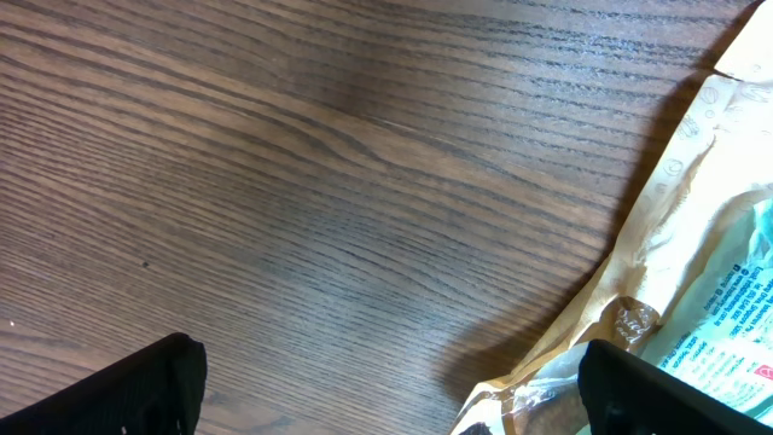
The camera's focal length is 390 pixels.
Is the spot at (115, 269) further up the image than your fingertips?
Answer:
Yes.
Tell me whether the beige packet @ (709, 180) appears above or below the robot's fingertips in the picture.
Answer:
The beige packet @ (709, 180) appears above the robot's fingertips in the picture.
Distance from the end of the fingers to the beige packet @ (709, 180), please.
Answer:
Close to 120 millimeters.
